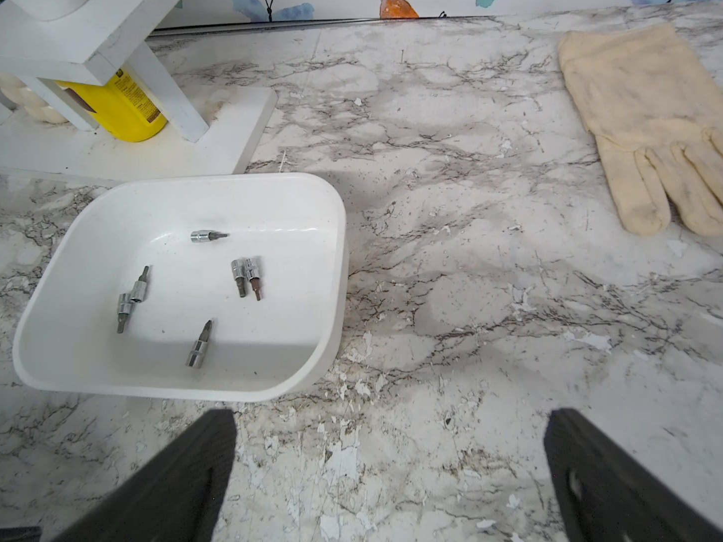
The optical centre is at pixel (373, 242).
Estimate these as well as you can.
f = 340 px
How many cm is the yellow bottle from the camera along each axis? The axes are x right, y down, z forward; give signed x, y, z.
(-26.4, -13.2, 35.1)
